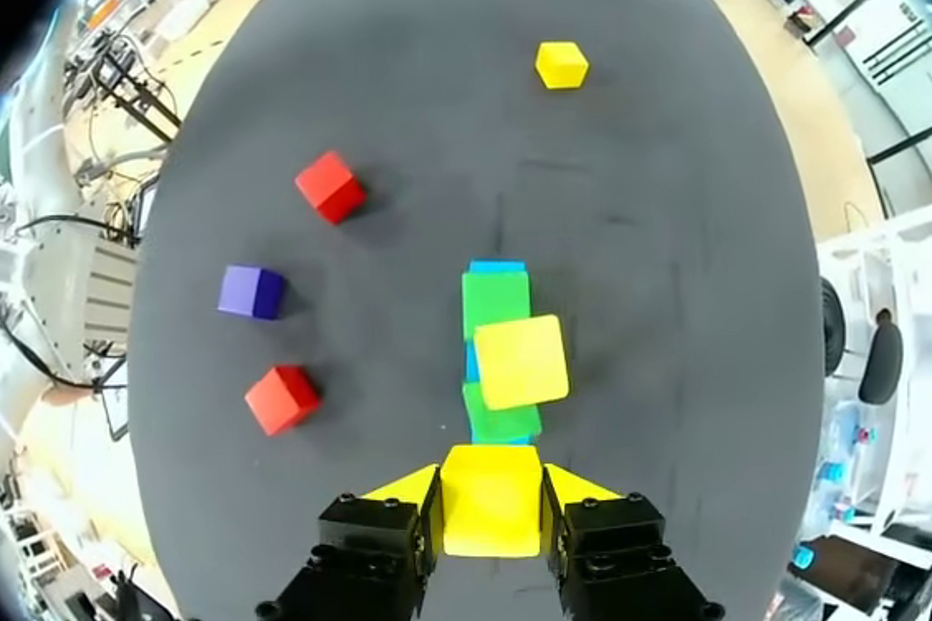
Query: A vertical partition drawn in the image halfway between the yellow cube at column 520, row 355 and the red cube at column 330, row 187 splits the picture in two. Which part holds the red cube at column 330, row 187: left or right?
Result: Left
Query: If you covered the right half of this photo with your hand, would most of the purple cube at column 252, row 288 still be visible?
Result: Yes
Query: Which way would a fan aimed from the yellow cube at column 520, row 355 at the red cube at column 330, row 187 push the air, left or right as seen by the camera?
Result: Left
